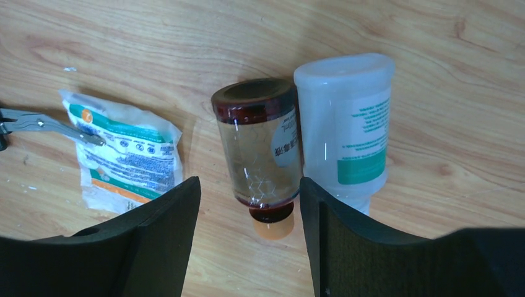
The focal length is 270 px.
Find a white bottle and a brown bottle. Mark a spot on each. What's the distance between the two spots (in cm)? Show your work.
White bottle: pixel (347, 130), depth ≈ 11.9 cm
Brown bottle: pixel (260, 145), depth ≈ 13.2 cm
Difference across the image ≈ 3.9 cm
Depth difference = 13.2 − 11.9 = 1.3 cm
Total distance = √(difference across the image² + depth difference²) = √(3.9² + 1.3²) = 4.1 cm
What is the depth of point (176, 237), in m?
0.104
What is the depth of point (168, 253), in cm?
9.6
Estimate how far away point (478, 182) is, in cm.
16.5
